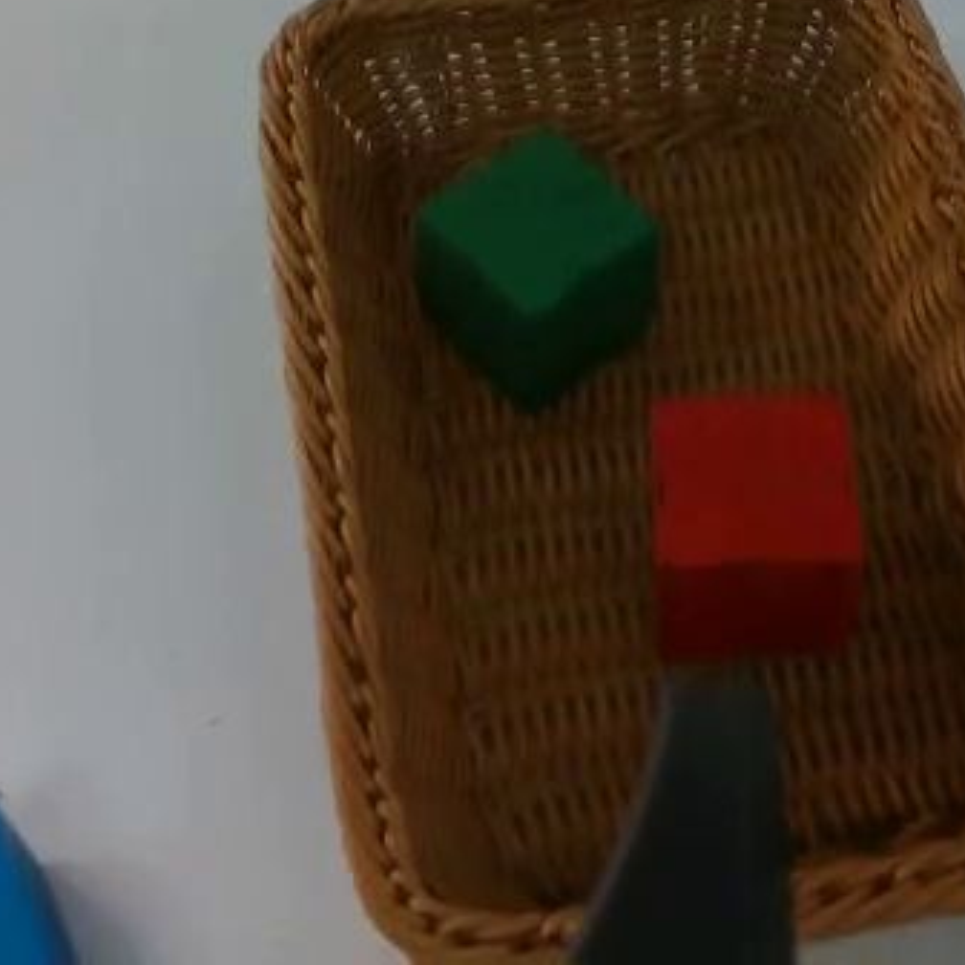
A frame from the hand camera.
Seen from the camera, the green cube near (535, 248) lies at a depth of 46.7 centimeters.
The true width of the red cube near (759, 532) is 4.9 centimeters.
